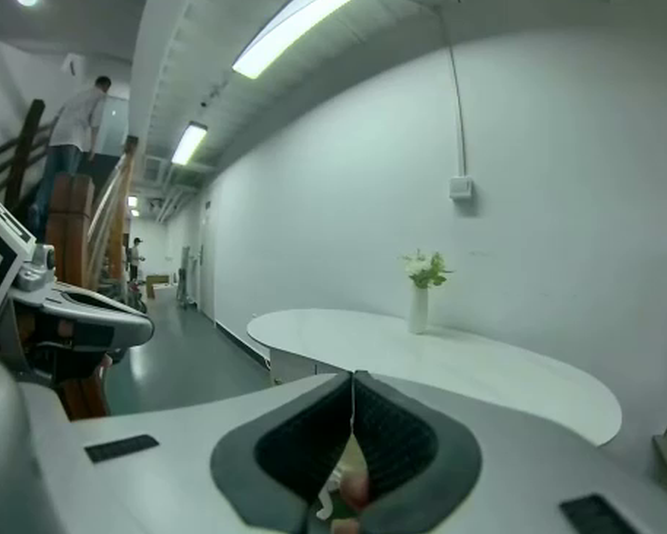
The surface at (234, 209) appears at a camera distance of 234 centimeters.
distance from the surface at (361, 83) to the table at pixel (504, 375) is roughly 159 centimeters
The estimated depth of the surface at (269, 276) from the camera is 175 centimeters.
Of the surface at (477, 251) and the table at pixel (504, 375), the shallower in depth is the table at pixel (504, 375).
